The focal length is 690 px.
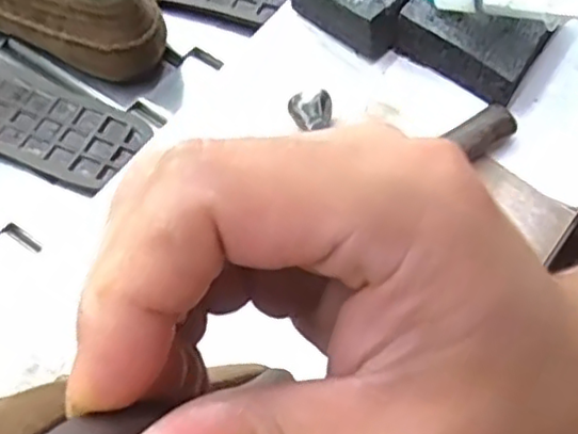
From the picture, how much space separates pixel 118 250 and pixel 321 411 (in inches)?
1.95

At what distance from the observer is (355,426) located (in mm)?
134

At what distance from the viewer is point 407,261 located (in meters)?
0.128

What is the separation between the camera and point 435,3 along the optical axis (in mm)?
455

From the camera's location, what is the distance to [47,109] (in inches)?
21.90

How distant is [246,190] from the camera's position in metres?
0.123

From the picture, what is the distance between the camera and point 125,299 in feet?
0.408

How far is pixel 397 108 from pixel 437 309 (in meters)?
0.338

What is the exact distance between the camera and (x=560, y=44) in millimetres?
463

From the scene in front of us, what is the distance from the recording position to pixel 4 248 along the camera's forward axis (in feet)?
1.676

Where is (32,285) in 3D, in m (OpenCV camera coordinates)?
(-0.167, 0.048, 0.493)

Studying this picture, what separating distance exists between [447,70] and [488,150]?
2.64 inches

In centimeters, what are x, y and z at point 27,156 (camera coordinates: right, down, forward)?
(-18.0, -3.9, 53.6)

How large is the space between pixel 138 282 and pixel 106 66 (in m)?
0.469

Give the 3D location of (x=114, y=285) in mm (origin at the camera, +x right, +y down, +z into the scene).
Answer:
(-29, 12, 125)

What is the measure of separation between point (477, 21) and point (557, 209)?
13.2 cm

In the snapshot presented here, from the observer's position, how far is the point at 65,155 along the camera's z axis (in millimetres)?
532

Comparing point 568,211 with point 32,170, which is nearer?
point 568,211

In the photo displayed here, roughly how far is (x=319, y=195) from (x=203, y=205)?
2.0cm

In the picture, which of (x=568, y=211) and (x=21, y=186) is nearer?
(x=568, y=211)
